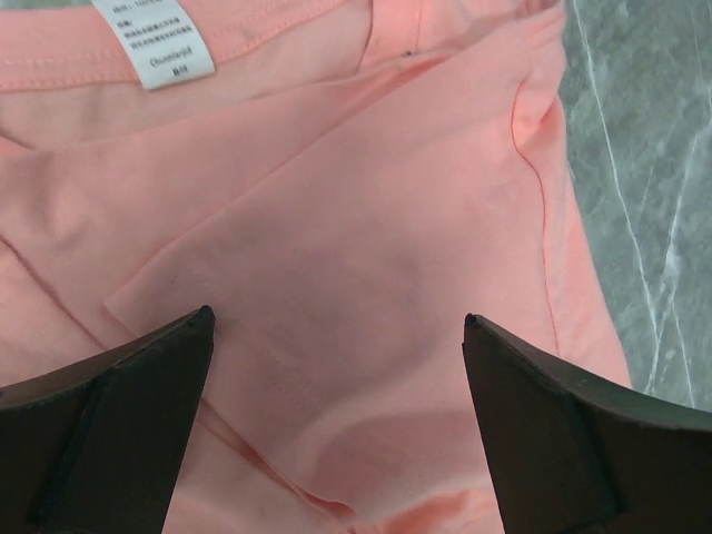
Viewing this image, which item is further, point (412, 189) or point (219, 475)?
point (412, 189)

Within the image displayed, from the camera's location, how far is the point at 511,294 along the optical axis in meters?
0.200

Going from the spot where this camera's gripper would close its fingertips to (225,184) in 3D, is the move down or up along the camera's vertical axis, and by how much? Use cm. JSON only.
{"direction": "up", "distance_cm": 4.8}

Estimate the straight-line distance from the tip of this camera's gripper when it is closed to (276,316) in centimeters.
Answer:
2.6

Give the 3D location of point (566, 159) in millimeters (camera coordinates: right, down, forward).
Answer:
(104, -54, 212)

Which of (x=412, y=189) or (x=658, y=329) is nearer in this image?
(x=412, y=189)

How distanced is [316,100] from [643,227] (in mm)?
199

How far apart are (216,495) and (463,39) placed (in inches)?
8.23

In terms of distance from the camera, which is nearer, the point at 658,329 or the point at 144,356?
the point at 144,356

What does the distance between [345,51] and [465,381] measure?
5.80 inches

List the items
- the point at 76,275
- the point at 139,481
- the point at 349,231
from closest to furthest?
the point at 139,481, the point at 76,275, the point at 349,231

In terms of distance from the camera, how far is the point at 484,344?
126 millimetres

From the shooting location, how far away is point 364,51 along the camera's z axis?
17.8cm

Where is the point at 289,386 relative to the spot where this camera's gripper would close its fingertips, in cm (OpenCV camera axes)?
(-1.8, 2.6, 1.5)

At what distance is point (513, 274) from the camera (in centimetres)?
20.0

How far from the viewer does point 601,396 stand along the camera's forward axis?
0.256 ft

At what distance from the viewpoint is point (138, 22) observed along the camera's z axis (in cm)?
14.8

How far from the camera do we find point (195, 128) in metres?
0.151

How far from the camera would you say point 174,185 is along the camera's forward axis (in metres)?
0.147

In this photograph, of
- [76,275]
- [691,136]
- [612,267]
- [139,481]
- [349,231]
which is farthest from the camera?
[691,136]

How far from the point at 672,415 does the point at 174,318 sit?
0.136 metres

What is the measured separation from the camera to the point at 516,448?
10.0 centimetres

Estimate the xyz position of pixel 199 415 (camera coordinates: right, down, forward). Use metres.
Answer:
(-0.054, 0.051, 0.151)

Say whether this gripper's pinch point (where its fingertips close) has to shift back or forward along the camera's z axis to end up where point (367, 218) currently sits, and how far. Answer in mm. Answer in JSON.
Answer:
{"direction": "forward", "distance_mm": 24}

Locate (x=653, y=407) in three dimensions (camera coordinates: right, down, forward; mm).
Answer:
(49, 23, 71)

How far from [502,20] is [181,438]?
21.5cm

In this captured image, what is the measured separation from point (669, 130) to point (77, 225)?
304 millimetres
